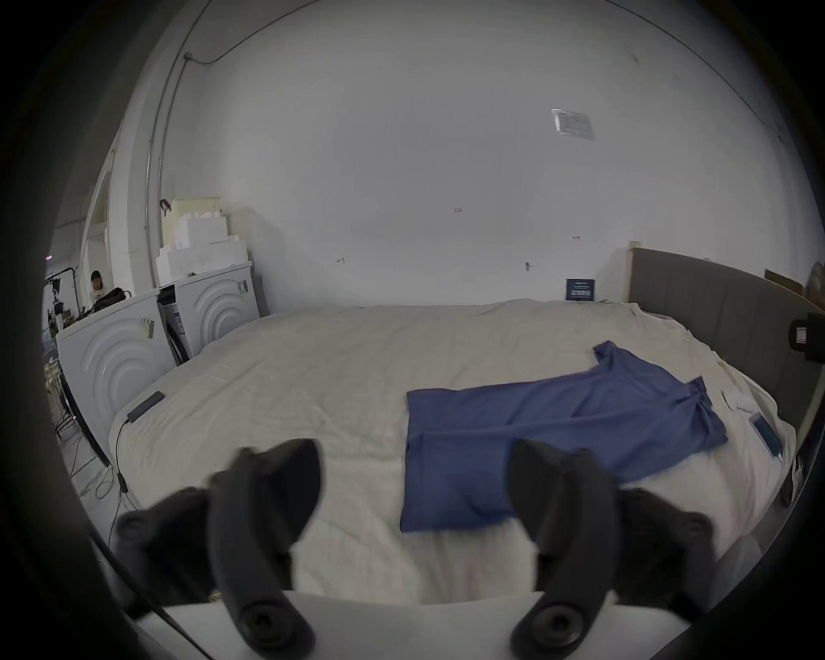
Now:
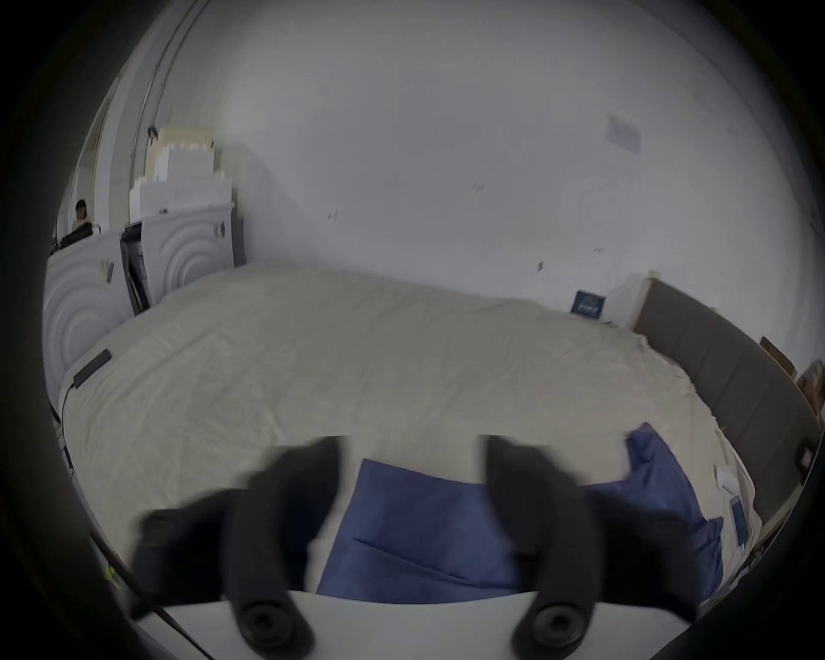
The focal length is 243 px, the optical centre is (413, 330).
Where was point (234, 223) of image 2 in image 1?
[254, 279]
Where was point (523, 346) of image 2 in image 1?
[517, 334]
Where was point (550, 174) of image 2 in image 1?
[516, 183]
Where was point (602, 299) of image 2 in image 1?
[592, 282]
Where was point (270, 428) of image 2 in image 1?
[319, 415]
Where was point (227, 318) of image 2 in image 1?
[267, 353]
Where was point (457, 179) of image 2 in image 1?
[438, 208]
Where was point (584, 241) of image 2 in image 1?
[561, 234]
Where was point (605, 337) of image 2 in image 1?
[598, 313]
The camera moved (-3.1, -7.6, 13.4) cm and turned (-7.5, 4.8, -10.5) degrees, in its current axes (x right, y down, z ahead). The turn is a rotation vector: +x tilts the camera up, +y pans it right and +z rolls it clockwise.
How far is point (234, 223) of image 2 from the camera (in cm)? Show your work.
Same point in image 1: (254, 279)
Lens distortion: too large to triangulate
Depth by eye ≈ 105.1 cm
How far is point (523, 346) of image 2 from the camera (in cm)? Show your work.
Same point in image 1: (517, 334)
Lens distortion: small
Without the rotation = (517, 334) rotated by (7.5, -4.8, 10.5) degrees = (494, 319)
Disparity in x = 494 - 523 = -29 px
Pixels from centre = 494 - 413 = 81 px
Depth = (focal length · move right - pixels from centre · move ahead) / disparity = (243 · (-3.1) - 81 · 13.4) / (-29) = (-753.3 - 1085.4) / (-29) = -1838.7 / (-29) = 63.4 cm
